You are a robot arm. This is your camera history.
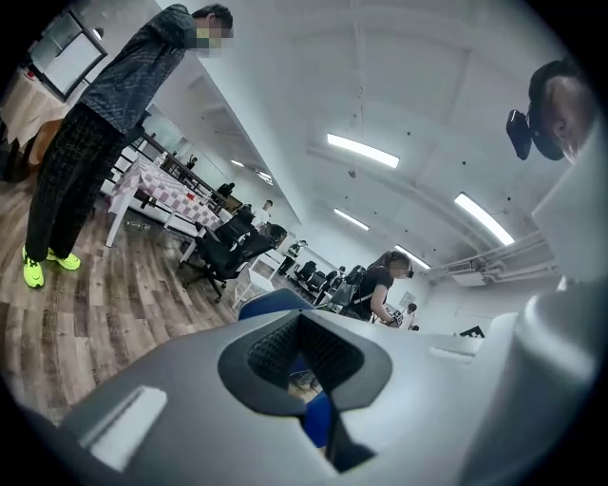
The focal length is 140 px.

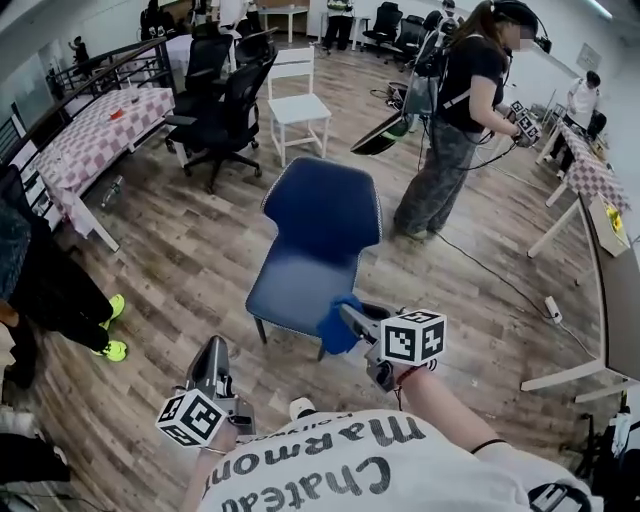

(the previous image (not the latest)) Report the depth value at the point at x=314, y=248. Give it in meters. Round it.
5.5 m
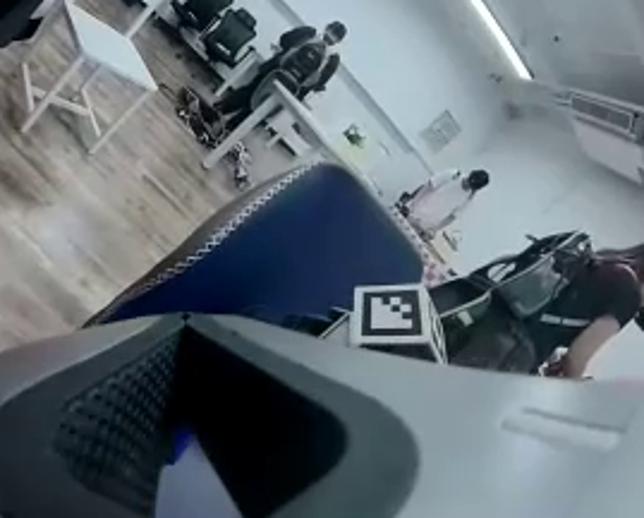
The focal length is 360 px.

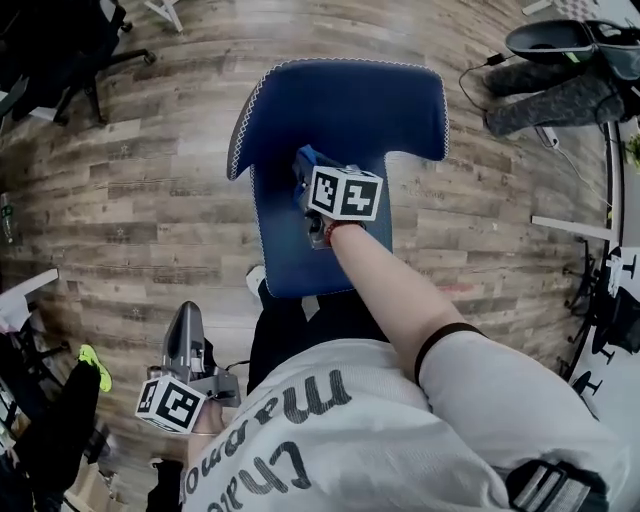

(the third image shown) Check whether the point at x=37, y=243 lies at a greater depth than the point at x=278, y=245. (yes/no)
Yes
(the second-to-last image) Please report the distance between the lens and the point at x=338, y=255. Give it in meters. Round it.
0.5 m
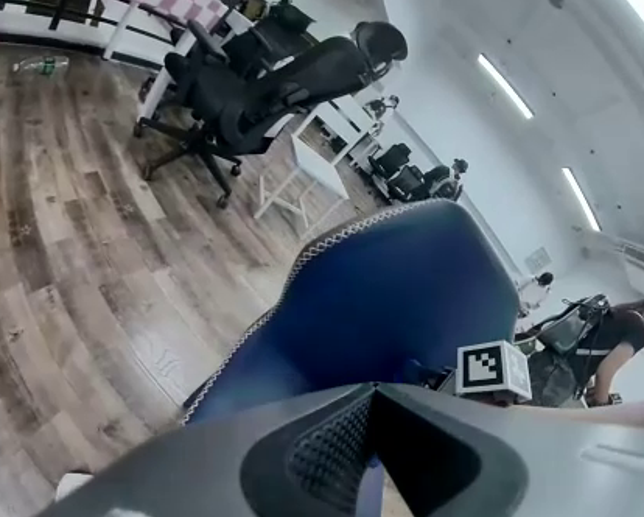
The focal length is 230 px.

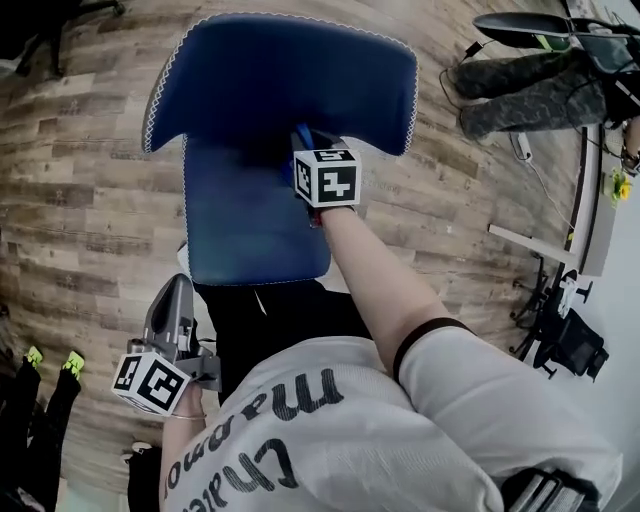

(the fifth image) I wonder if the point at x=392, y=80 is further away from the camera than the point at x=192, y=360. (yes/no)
Yes
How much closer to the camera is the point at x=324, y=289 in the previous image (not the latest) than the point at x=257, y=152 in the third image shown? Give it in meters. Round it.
3.4 m
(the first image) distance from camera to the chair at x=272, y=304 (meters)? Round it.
0.7 m
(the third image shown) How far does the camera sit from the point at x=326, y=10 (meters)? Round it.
4.2 m
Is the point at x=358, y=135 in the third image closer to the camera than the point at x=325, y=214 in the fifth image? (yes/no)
No
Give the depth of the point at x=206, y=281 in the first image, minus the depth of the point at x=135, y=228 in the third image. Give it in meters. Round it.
0.3 m
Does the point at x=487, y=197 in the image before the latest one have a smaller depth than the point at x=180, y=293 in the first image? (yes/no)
No
